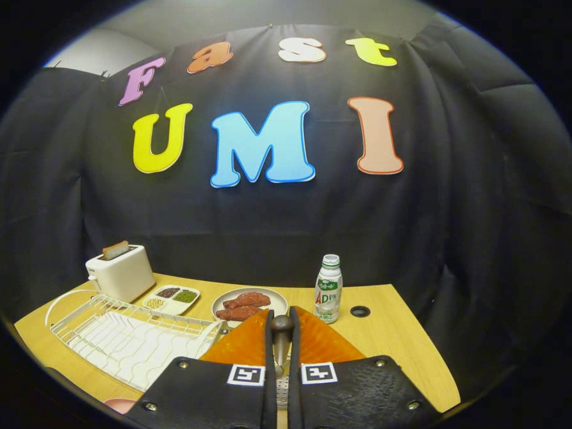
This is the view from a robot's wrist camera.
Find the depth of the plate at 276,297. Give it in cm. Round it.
54

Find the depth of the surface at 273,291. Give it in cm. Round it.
55

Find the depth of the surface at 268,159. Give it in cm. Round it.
61

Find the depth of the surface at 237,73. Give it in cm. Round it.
60

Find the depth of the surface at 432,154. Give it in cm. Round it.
56

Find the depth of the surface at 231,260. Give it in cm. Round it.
67

